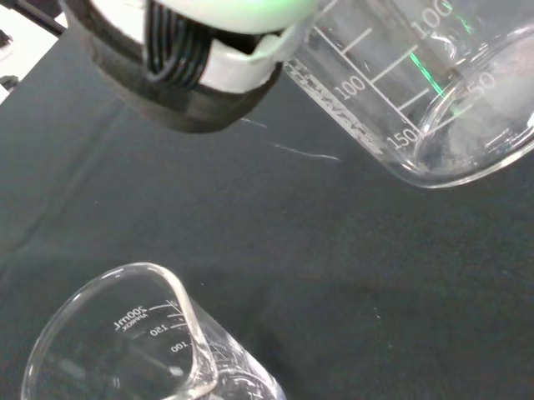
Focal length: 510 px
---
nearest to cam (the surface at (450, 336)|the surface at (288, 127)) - the surface at (450, 336)
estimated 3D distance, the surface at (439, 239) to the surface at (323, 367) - 9 centimetres
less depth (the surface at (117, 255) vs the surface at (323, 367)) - the surface at (323, 367)
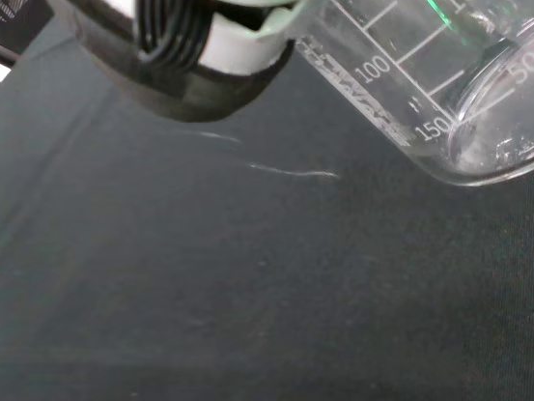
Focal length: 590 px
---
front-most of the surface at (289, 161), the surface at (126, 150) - the surface at (289, 161)
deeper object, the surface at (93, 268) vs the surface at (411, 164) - the surface at (93, 268)
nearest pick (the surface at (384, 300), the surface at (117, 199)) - the surface at (384, 300)
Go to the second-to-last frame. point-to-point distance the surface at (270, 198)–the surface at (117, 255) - 12 centimetres
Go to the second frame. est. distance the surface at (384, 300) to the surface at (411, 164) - 6 centimetres
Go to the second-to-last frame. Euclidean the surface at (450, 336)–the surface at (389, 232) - 7 centimetres
